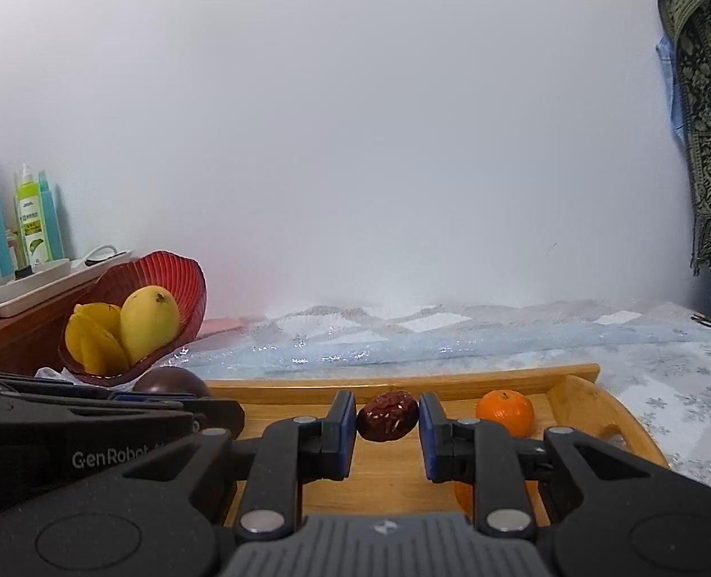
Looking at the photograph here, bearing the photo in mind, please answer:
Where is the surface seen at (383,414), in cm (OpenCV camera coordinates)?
(0.9, 4.2, 13.7)

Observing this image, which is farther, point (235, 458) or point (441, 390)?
point (441, 390)

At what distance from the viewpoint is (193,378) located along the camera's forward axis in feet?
0.907

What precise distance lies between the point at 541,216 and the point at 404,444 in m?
0.435

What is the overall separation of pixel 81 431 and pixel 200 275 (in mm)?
465

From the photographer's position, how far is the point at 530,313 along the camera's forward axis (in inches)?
20.60

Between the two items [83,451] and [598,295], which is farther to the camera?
[598,295]

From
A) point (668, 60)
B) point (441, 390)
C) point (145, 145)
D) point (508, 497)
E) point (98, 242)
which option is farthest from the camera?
point (98, 242)

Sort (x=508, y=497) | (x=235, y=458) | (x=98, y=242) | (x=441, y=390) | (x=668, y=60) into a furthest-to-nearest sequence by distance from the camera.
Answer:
(x=98, y=242) → (x=668, y=60) → (x=441, y=390) → (x=235, y=458) → (x=508, y=497)

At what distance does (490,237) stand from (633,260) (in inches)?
9.27

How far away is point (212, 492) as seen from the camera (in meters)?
0.072

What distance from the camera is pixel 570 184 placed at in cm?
53.8

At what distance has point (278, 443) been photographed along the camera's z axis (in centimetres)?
8.4

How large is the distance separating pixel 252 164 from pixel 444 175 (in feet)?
0.960

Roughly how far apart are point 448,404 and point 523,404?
7.0 cm

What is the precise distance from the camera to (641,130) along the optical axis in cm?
48.7

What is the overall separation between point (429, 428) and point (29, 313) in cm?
57.1

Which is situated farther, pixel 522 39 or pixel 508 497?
pixel 522 39

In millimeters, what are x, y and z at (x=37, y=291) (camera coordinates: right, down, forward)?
(-449, 0, 467)

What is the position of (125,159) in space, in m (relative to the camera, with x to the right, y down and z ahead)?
(-0.423, -0.235, 0.664)

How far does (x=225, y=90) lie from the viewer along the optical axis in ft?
1.950

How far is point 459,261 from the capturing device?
1.991ft

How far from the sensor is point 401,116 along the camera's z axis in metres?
0.561
